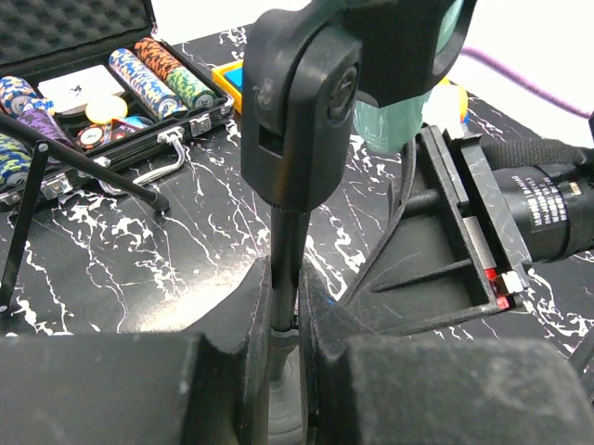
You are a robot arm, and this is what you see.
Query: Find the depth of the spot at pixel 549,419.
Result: 3 cm.
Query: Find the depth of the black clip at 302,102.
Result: 7 cm.
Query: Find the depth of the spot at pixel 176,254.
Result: 38 cm.
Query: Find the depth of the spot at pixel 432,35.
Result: 9 cm.
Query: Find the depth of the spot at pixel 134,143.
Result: 42 cm.
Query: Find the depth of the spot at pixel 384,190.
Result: 46 cm.
